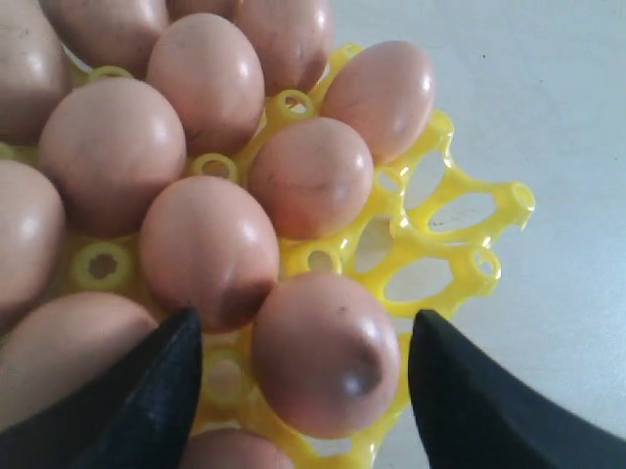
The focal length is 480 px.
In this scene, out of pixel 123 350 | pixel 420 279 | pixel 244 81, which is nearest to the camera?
pixel 123 350

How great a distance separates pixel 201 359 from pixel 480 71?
0.900 feet

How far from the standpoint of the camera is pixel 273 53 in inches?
7.41

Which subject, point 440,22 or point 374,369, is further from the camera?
point 440,22

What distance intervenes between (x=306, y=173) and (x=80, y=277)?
0.075 metres

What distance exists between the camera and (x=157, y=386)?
0.087 meters

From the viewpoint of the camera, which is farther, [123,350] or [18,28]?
[18,28]

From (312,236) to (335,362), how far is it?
61 millimetres

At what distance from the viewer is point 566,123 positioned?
0.319 metres

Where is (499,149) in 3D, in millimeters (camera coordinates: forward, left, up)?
(288, -111, 39)

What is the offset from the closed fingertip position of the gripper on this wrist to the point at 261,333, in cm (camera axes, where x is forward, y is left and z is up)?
(0.6, 1.3, 0.1)

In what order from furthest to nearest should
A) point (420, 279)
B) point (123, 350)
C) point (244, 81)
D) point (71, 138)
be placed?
point (420, 279)
point (244, 81)
point (71, 138)
point (123, 350)

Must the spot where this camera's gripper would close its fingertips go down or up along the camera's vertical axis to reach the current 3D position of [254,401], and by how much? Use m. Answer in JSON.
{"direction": "down", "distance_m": 0.023}

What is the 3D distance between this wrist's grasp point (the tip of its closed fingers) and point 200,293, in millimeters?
34

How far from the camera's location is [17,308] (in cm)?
12.4

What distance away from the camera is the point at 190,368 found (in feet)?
0.346

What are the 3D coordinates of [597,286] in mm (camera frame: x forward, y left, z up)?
(267, -156, -39)

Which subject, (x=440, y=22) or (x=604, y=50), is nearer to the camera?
(x=440, y=22)

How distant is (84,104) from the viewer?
0.140m

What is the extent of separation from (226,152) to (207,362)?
0.076m

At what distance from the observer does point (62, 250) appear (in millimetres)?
137

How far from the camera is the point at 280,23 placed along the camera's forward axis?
0.606ft

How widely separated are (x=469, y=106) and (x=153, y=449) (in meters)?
0.268

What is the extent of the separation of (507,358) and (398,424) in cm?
6.6

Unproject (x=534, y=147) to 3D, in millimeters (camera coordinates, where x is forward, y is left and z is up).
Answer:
(300, -137, 42)

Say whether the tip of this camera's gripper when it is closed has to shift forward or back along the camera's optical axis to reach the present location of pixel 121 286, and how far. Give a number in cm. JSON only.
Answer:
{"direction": "forward", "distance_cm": 2.4}

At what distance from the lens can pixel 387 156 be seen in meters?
0.188
